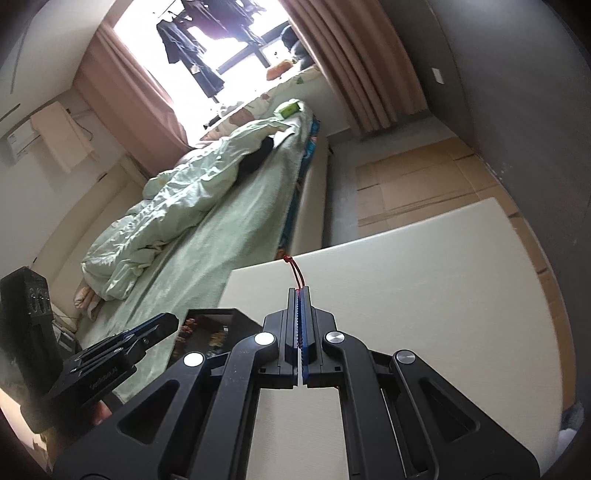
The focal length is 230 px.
Q1. How far does the camera sit from the spot at (246, 311)?
A1. 31.9 cm

Q2. What's the camera's distance to the spot at (354, 274)?
A2. 26.4 cm

Q3. Depth reading at the spot at (267, 360)?
A3. 7.3 cm

